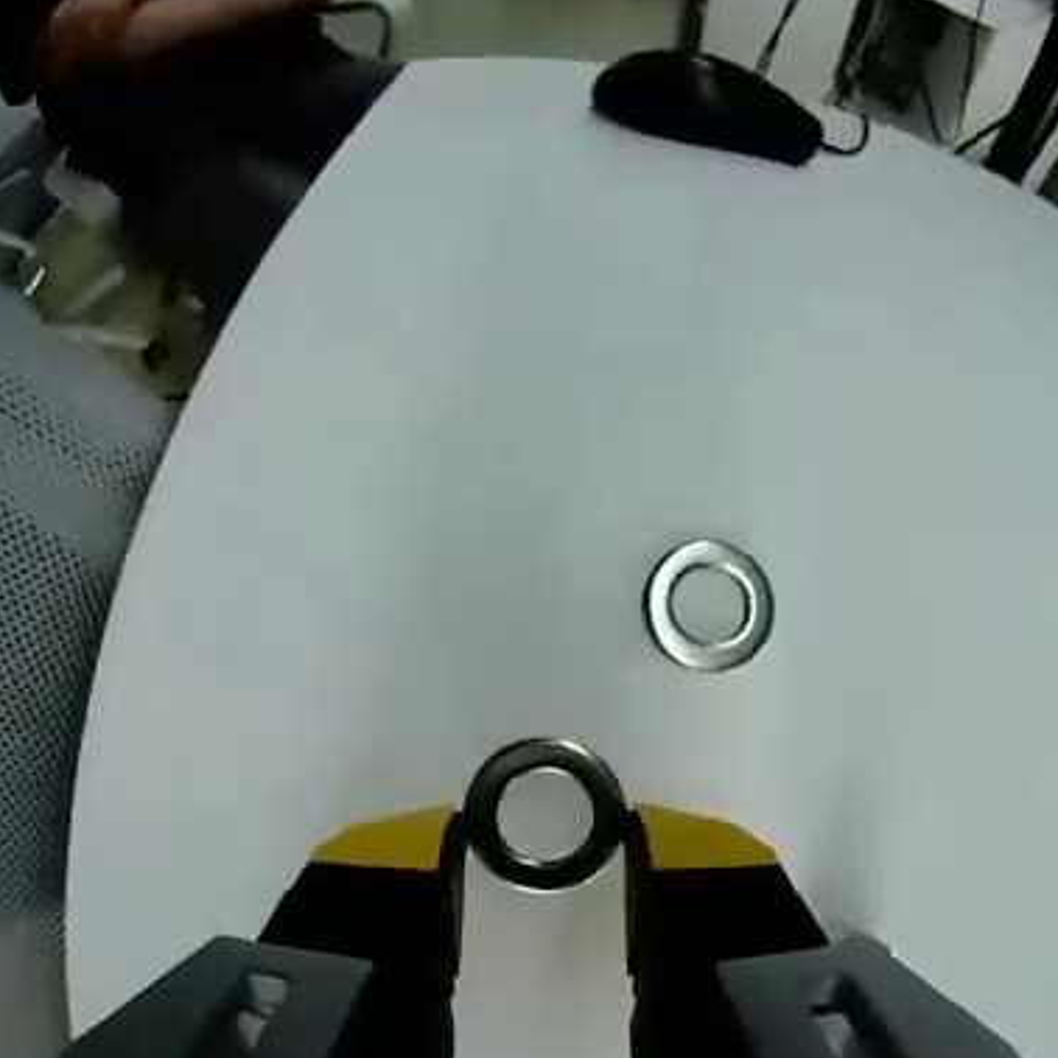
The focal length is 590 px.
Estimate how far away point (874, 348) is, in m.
0.186
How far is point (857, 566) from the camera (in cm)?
16.0
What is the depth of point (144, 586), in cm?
17.0
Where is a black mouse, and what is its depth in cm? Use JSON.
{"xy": [673, 93], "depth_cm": 21.4}
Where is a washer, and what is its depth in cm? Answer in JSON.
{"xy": [717, 555], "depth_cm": 16.3}
